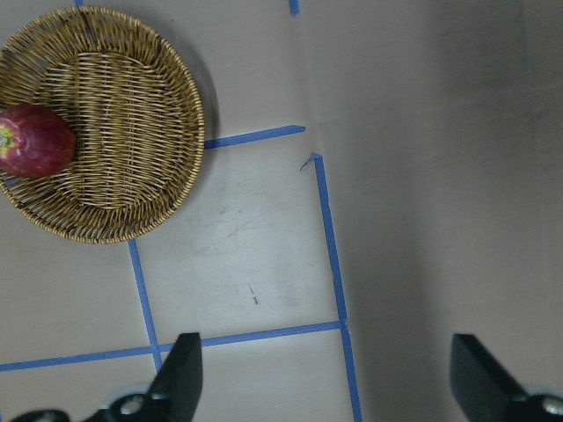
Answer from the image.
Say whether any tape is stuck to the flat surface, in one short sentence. Yes, there are strips of tape on the surface.
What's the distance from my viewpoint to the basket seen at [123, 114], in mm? Close to 470 mm.
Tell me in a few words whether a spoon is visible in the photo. No, there's no spoon.
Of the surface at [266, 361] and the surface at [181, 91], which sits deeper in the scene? That's the surface at [266, 361].
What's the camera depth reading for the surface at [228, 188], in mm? I'd estimate 482 mm.
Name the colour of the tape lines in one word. Blue
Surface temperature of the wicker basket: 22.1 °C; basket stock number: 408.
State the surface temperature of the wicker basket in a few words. 22.1 °C
